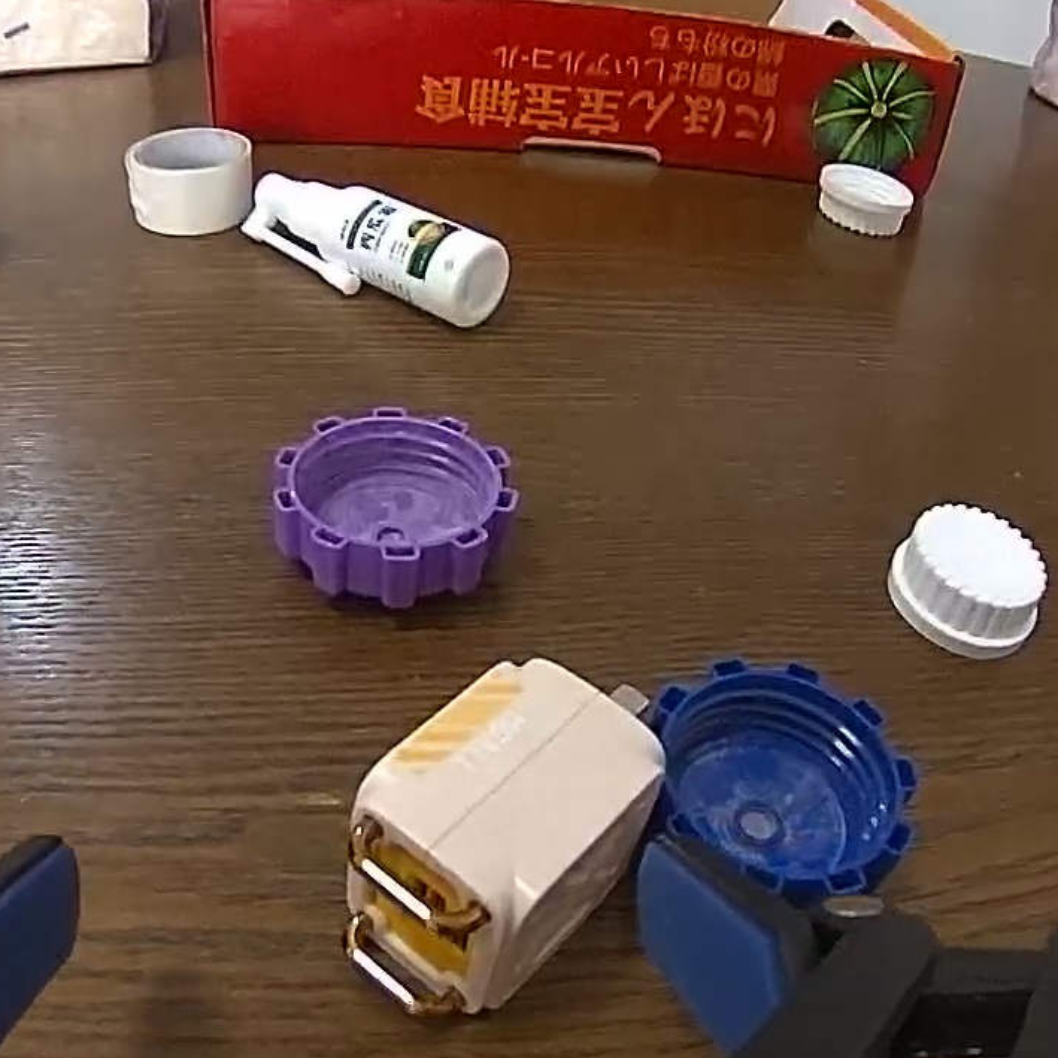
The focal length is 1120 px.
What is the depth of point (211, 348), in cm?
32.3
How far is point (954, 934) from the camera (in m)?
0.18
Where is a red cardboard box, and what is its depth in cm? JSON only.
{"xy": [354, 30], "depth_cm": 40.5}
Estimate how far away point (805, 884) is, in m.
0.17
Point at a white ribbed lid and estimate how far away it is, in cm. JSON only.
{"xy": [967, 582], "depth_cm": 23.1}
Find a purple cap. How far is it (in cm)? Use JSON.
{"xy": [396, 508], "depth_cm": 25.5}
